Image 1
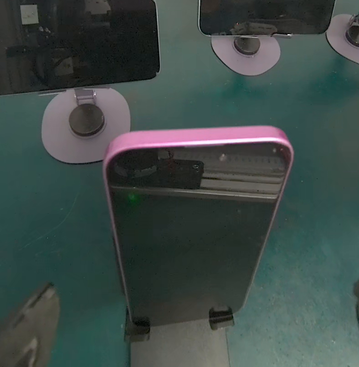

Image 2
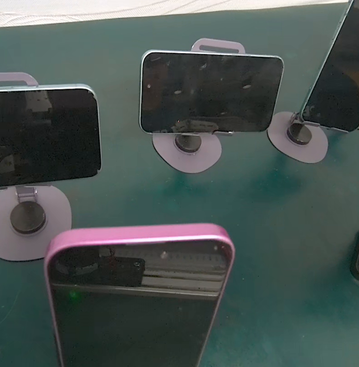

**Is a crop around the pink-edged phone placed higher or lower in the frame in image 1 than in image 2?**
Higher.

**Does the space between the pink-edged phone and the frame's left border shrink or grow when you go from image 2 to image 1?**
Grow.

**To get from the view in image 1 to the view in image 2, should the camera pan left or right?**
Right.

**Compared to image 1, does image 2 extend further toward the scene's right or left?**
Right.

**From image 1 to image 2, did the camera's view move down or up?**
Up.

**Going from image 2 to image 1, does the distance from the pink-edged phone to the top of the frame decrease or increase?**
Decrease.

